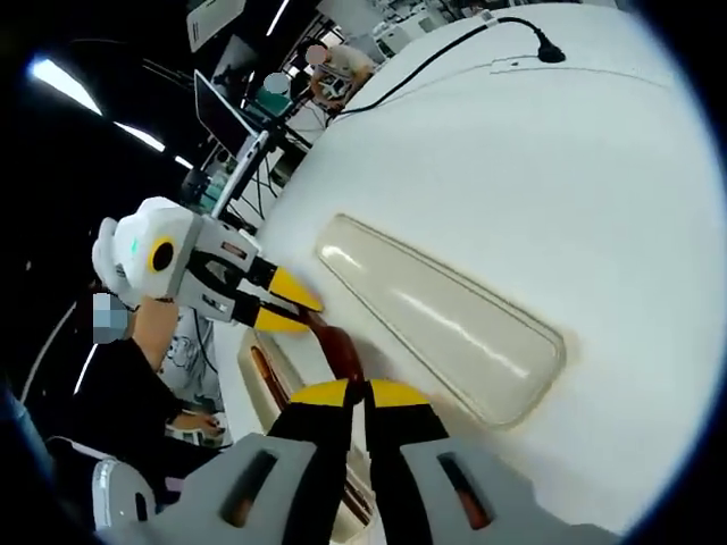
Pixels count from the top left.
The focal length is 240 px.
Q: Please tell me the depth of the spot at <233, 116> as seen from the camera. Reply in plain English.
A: About 37.7 centimetres from the camera.
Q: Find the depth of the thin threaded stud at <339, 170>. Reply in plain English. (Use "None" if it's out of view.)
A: None
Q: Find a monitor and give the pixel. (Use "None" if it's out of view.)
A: <220, 117>
